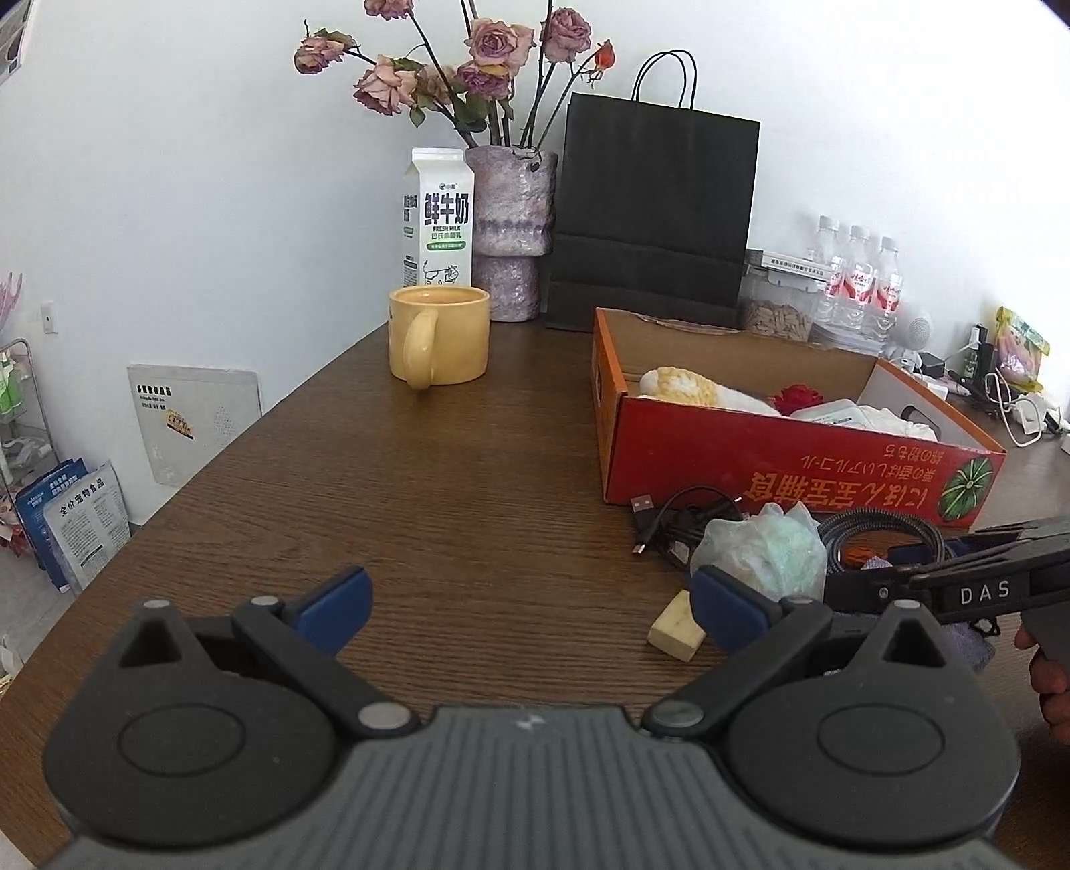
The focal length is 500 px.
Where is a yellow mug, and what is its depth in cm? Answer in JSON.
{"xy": [440, 327], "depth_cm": 41.9}
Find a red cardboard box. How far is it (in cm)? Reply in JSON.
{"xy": [659, 448], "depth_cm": 27.4}
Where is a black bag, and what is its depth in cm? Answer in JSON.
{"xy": [655, 191], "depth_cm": 56.9}
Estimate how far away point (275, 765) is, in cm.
4.4
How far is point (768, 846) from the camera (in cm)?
3.4
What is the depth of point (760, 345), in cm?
46.2
